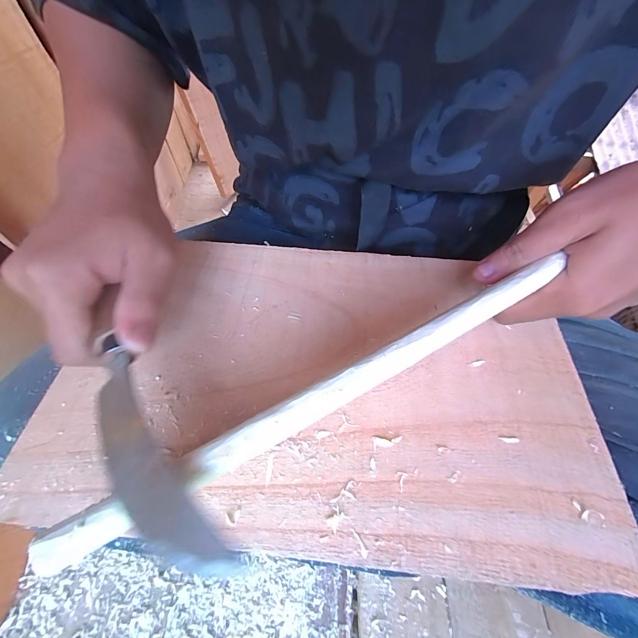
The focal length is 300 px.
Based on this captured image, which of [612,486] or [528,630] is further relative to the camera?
[528,630]

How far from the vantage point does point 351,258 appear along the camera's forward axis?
0.25 metres

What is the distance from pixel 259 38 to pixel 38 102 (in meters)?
0.29

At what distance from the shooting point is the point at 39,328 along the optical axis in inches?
11.90

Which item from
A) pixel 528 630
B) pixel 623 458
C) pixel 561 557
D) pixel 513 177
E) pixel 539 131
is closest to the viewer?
pixel 561 557

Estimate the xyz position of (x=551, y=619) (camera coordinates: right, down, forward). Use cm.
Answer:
(22.3, 28.9, 29.2)

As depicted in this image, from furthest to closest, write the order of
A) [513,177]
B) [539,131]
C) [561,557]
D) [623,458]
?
[513,177]
[539,131]
[623,458]
[561,557]

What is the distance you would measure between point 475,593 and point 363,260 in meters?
0.35

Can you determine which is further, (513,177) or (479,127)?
(513,177)

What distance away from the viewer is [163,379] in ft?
0.62

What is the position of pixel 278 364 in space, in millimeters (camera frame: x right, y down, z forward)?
(-27, 30, 199)

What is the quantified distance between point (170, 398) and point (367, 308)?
142 mm

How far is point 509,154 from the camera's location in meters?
0.21

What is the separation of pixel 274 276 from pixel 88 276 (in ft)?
0.40

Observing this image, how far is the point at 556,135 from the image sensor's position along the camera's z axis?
199mm

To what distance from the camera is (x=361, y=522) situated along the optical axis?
149 millimetres

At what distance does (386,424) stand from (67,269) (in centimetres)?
18.3

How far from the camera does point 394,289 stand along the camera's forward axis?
23.3 centimetres

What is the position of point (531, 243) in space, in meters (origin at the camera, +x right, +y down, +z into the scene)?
(0.119, -0.042, 0.170)

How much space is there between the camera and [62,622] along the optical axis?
28.5cm

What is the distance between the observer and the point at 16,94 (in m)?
0.29

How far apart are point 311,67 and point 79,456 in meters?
0.26

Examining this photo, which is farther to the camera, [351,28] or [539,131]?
[539,131]
